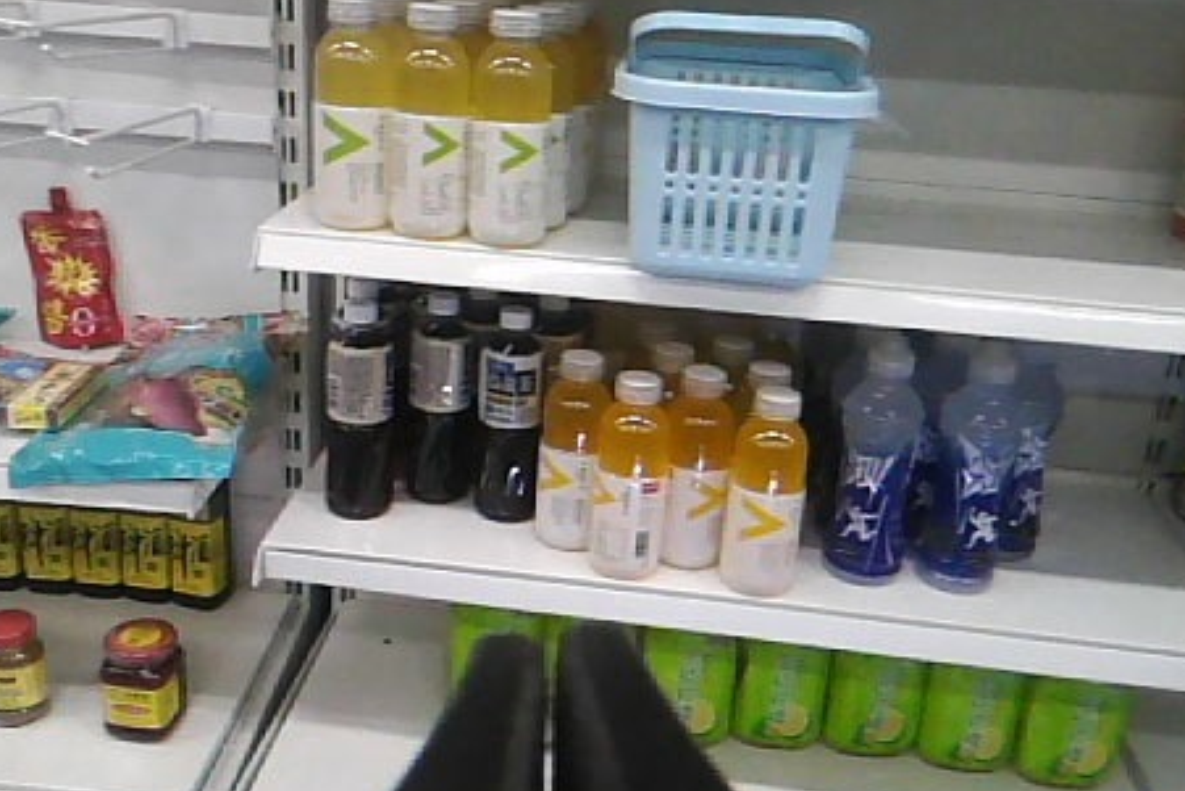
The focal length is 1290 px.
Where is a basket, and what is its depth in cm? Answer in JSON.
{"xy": [744, 103], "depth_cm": 93.5}
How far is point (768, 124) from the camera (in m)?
0.953
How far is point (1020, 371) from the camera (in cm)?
117.8
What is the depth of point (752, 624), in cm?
114.7
